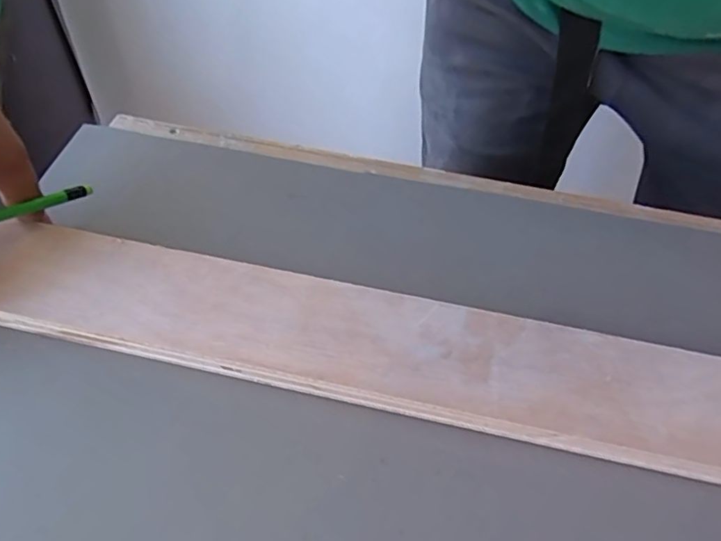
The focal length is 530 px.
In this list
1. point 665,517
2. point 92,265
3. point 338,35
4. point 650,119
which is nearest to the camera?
point 92,265

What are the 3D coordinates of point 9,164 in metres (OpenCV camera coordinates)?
(-0.212, -0.063, 0.307)

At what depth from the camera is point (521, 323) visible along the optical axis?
0.317 metres

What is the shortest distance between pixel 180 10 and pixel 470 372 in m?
0.845

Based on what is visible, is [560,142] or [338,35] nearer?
[560,142]

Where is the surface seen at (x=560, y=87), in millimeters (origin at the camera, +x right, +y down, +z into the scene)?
(174, -159, 498)

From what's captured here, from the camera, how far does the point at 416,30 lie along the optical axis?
0.844 meters

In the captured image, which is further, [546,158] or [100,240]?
[546,158]

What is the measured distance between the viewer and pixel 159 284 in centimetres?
31.1

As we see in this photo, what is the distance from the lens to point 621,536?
620 mm

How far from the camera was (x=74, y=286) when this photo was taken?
0.304 meters

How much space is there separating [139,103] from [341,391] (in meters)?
0.878

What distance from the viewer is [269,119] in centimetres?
93.2

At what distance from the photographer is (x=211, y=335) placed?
29.2 cm

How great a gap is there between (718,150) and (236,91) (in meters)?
0.708

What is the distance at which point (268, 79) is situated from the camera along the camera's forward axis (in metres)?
0.911

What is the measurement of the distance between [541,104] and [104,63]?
75.9 centimetres

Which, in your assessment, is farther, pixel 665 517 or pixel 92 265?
pixel 665 517

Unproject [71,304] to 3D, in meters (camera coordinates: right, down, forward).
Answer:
(-0.170, 0.020, 0.295)

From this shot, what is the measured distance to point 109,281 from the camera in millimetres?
308

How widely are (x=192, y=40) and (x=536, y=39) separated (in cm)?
64.8

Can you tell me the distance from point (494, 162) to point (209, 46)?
23.51 inches

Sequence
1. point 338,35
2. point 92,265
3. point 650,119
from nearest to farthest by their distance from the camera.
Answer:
point 92,265 < point 650,119 < point 338,35
